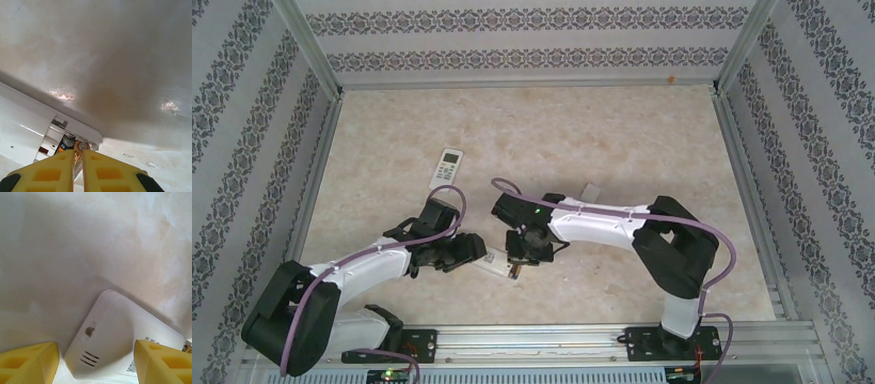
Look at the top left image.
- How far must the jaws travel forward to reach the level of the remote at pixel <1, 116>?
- 0.5 inches
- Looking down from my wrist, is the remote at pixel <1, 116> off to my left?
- yes
